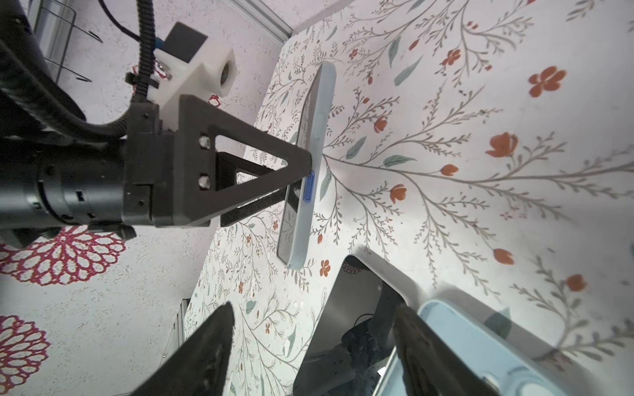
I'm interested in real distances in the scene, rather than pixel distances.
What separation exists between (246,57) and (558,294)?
0.643 metres

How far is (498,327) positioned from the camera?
121 millimetres

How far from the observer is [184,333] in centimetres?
54.2

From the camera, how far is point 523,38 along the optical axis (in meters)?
0.147

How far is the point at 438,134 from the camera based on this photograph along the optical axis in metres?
0.176

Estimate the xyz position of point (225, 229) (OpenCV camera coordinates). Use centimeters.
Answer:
(-20.3, 8.0, 50.4)

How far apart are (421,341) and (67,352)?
2.716 feet

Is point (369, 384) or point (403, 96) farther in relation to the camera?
point (403, 96)

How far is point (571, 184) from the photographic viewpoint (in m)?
0.114

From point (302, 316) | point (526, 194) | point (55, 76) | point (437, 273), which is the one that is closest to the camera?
point (526, 194)

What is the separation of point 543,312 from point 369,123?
0.187 metres

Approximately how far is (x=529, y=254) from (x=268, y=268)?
0.925 feet

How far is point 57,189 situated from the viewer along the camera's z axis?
0.418 feet

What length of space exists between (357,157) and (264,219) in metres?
0.200

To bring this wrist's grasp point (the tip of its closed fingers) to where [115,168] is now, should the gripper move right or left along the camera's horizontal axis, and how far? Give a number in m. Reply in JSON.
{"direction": "left", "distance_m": 0.119}

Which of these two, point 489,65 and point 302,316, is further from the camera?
point 302,316

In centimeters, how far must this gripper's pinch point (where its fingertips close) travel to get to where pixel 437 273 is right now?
10.2

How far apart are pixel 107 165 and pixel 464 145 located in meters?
0.233

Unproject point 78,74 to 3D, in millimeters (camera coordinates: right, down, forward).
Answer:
(-439, -205, 411)

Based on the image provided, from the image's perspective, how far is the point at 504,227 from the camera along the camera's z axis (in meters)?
0.130

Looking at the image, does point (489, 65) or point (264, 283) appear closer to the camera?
point (489, 65)

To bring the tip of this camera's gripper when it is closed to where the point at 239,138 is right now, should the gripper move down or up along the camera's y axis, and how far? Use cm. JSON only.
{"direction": "up", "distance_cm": 8.1}

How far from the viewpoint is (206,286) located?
0.508m

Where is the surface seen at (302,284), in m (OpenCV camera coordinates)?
(-0.014, 0.099, 0.254)

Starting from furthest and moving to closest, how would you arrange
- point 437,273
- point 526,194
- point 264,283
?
point 264,283 → point 437,273 → point 526,194

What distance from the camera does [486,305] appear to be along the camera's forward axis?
128mm

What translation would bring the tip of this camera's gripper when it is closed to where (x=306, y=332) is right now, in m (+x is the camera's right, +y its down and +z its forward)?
(-0.008, 0.086, 0.137)
